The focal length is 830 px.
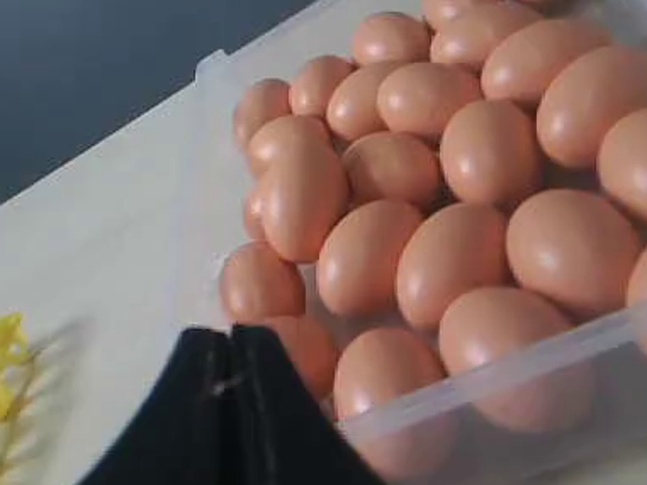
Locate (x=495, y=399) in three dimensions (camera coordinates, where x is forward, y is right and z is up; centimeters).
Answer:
(26.0, 5.0, -4.6)

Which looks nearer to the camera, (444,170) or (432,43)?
(444,170)

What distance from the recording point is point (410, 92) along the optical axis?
404 mm

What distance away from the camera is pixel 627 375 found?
262 mm

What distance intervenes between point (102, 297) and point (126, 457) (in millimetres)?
519

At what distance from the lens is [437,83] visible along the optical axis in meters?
0.400

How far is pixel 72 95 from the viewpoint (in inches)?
40.36

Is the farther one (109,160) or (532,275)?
(109,160)

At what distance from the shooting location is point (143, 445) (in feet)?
0.278

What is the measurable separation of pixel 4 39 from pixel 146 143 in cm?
38.0

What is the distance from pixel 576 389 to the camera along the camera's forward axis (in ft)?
0.866

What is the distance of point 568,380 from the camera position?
259mm

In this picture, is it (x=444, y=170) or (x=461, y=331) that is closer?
(x=461, y=331)

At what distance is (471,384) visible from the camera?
10.09 inches

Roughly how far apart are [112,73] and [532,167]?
75.1cm

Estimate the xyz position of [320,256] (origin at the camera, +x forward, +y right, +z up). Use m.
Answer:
(0.391, -0.002, -0.007)

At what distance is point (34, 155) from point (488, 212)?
895 mm

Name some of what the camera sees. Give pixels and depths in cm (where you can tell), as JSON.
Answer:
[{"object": "brown eggs", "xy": [493, 150], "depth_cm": 35.4}, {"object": "clear box", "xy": [202, 129]}]
